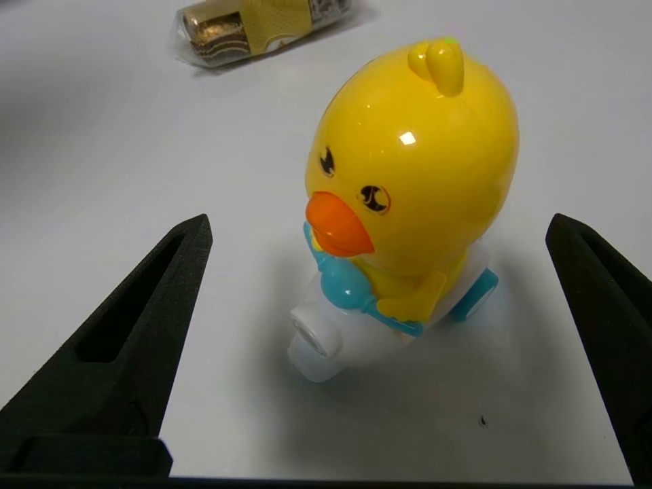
the surface at (3,168) observed depth - 25.8 centimeters
measured depth of the surface at (539,244) - 22.3 centimeters
pixel of the duck - (411,176)
